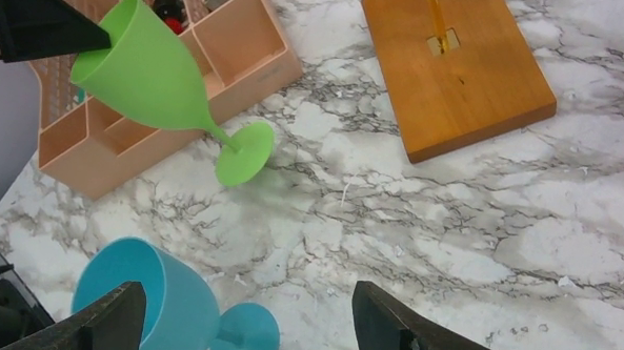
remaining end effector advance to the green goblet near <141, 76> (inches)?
8.8 in ahead.
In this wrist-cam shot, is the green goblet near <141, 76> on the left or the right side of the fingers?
Left, that's it.
